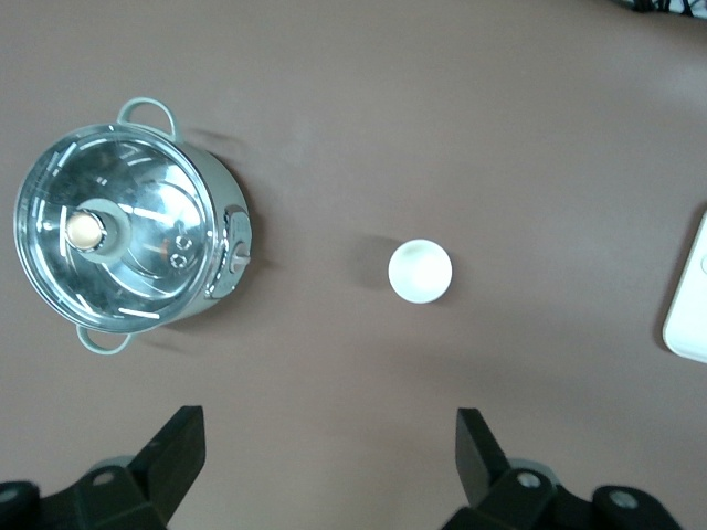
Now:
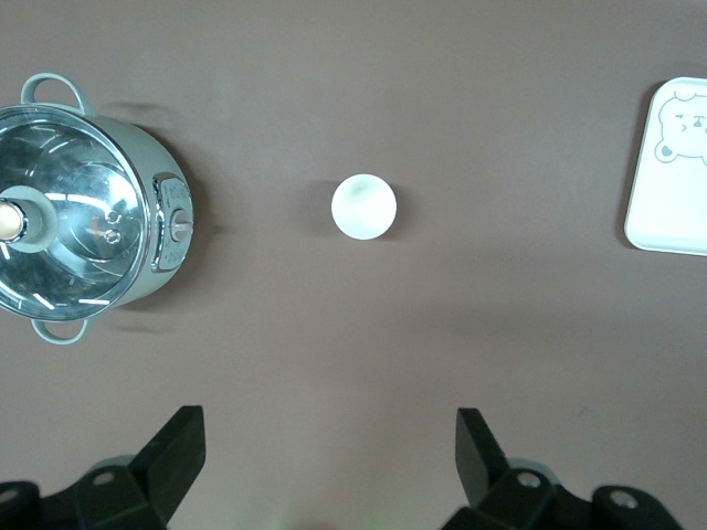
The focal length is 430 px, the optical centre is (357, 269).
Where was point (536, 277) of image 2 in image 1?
[569, 364]
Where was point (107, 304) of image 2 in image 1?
[156, 323]
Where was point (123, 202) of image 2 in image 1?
[185, 224]
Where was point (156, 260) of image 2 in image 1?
[211, 287]
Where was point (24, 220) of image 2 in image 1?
[103, 233]
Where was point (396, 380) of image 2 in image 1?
[414, 442]
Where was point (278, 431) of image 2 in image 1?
[287, 474]
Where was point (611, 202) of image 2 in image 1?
[652, 303]
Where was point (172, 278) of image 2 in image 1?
[216, 305]
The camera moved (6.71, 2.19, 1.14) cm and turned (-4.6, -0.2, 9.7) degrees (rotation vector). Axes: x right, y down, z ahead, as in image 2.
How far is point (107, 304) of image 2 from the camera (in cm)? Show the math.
In image 1: (156, 323)
Lens distortion: small
With the camera's turn undone = (156, 323) rotated by (4.6, 0.2, -9.7) degrees = (169, 321)
Shift in x = 169 - 107 = 62 px
Pixels from centre = 169 - 357 = -188 px
Depth = (focal length · move right - pixels from centre · move ahead) / shift = (430 · 6.71 - (-188) · 1.14) / 62 = (2885.3 - (-214.32)) / 62 = 3099.62 / 62 = 50.0 cm
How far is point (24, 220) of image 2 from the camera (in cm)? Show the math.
In image 1: (103, 233)
Lens distortion: small
With the camera's turn undone = (103, 233) rotated by (4.6, 0.2, -9.7) degrees = (98, 242)
Shift in x = 98 - 24 = 74 px
Pixels from centre = 98 - 357 = -259 px
Depth = (focal length · move right - pixels from centre · move ahead) / shift = (430 · 6.71 - (-259) · 1.14) / 74 = (2885.3 - (-295.26)) / 74 = 3180.56 / 74 = 43.0 cm
